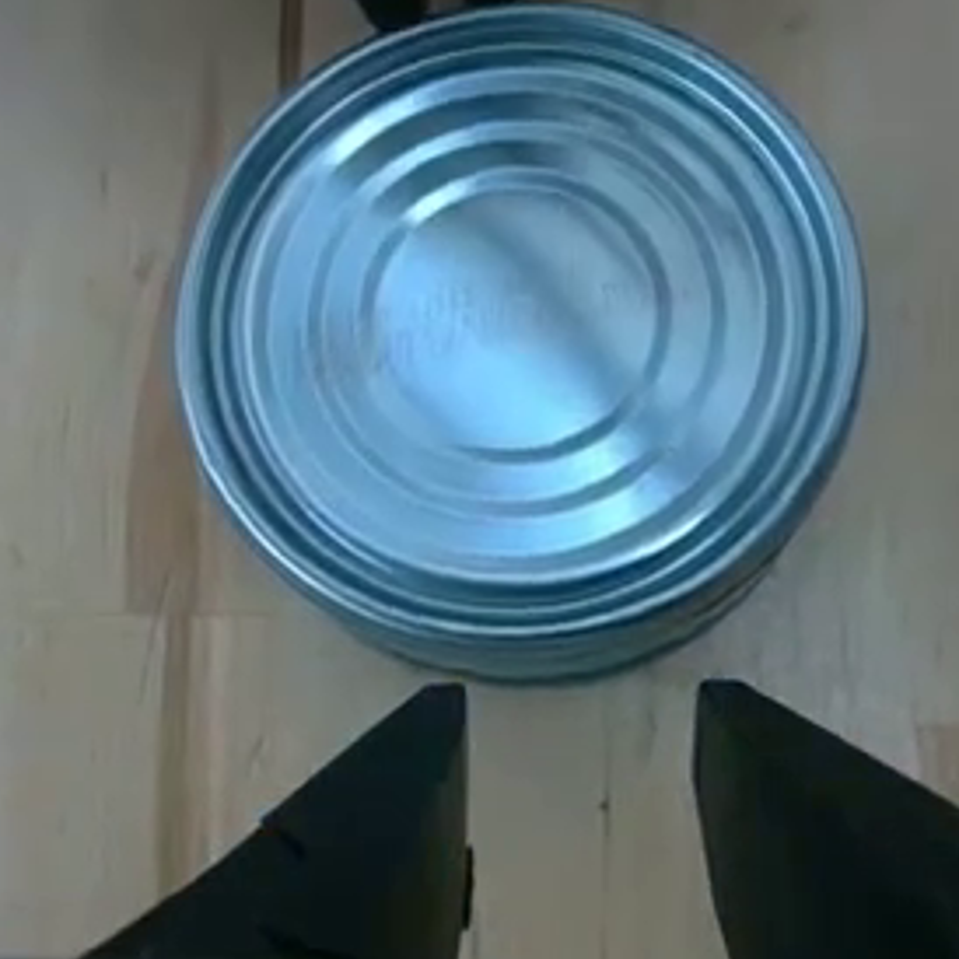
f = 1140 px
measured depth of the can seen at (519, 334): 133mm
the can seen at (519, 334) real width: 82mm
